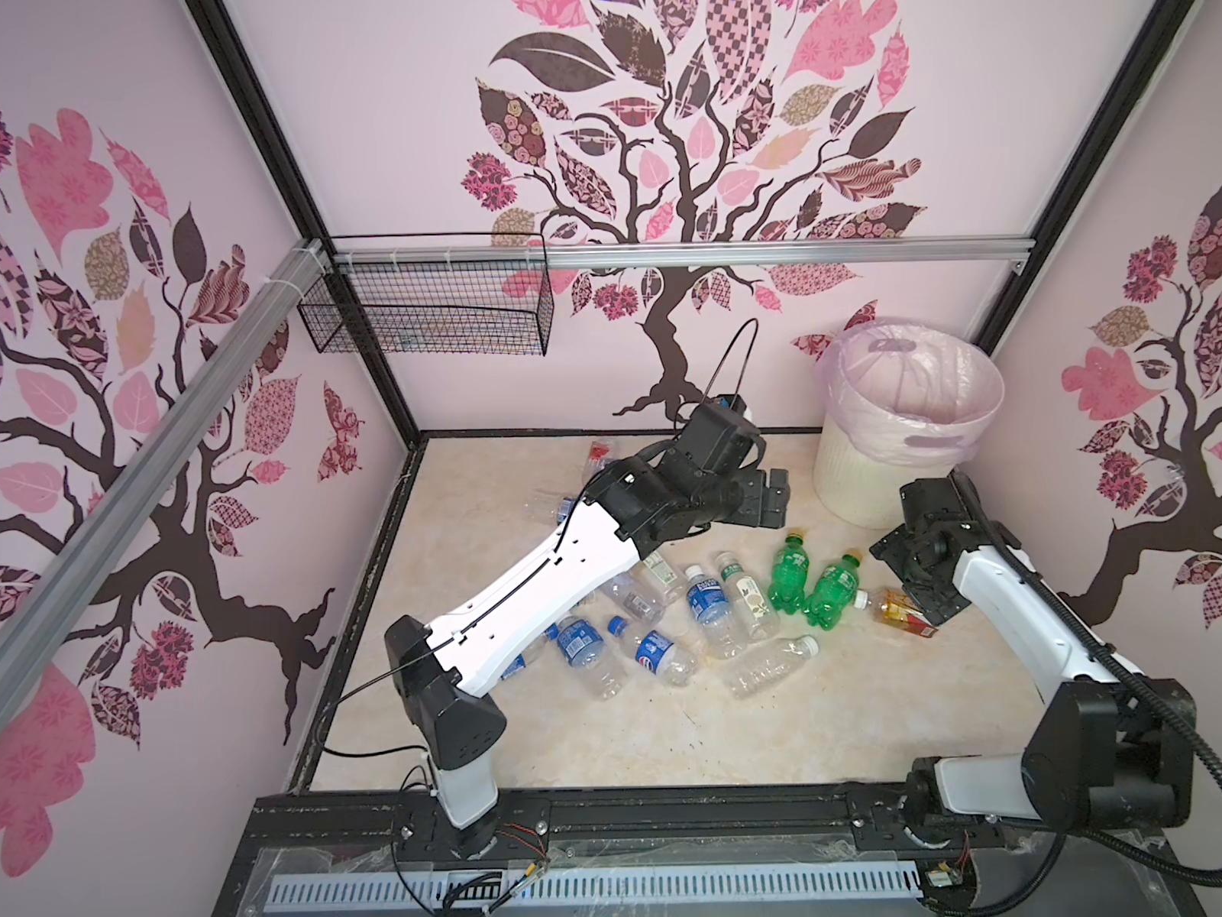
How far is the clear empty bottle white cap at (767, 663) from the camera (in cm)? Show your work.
Real size ~ 17.4 cm
Edge pixels: (721, 690), (813, 636)
Size in pixels = sqrt((813 - 721)**2 + (690 - 636)**2) = 107 px
Focal length ~ 550 px
Distance from the camera = focal length * real size / size in pixels = 550 * 17.4 / 107 = 89.4 cm
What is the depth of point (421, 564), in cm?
103.3
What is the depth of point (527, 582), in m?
0.453
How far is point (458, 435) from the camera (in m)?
1.251
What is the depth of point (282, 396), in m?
0.844
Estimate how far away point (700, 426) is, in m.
0.514
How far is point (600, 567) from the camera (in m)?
0.473
